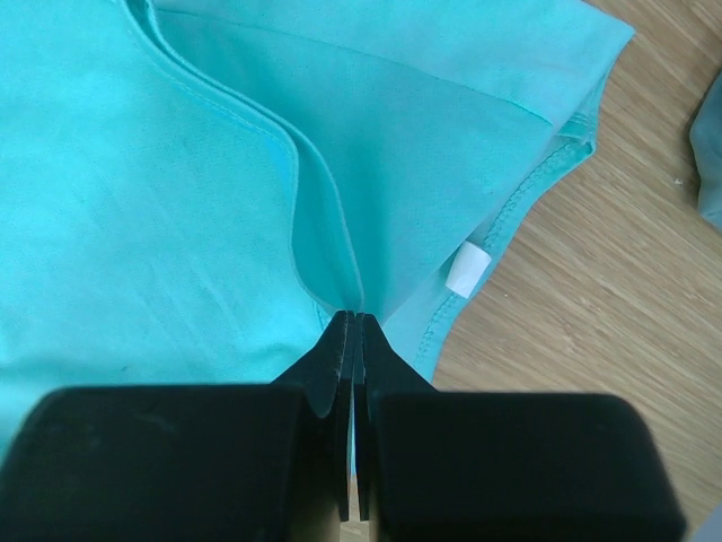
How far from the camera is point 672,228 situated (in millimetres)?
250

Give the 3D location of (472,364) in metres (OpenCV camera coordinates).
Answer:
(0.063, 0.054, 0.255)

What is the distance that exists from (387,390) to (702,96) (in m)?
0.259

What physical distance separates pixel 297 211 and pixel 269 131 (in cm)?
3.9

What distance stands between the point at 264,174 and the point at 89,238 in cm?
8.9

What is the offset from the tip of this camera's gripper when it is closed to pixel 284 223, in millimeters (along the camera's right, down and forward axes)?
(-36, -41, 68)

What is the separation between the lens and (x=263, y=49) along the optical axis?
19.7 centimetres

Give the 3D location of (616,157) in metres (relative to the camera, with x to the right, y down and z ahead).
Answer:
(0.136, -0.061, 0.235)

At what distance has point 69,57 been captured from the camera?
0.188m

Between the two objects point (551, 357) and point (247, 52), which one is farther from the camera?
point (551, 357)

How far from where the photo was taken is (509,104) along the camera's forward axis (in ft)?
0.687

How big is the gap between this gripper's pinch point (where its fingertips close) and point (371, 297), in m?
0.062

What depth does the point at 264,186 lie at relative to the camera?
214 mm

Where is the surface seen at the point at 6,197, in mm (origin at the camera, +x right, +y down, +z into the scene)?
(-163, -33, 199)

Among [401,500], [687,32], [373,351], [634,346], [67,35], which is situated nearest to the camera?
[401,500]

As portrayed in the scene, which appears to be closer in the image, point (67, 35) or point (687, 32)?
point (67, 35)

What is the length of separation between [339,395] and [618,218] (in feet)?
0.743

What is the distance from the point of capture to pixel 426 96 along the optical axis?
0.208 m

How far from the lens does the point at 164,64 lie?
0.191m

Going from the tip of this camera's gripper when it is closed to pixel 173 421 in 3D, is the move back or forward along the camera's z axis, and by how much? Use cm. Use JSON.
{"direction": "back", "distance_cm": 11.6}

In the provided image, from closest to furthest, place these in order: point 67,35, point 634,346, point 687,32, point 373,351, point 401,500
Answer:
point 401,500
point 373,351
point 67,35
point 687,32
point 634,346

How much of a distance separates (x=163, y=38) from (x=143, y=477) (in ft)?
0.677

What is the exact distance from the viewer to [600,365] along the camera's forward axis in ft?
0.875

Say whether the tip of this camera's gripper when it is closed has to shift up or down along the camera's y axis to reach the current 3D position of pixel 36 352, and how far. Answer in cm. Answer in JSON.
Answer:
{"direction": "down", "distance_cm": 2.3}

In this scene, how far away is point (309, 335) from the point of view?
23.2 centimetres

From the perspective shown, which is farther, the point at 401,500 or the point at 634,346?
the point at 634,346

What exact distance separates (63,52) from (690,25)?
0.299 m
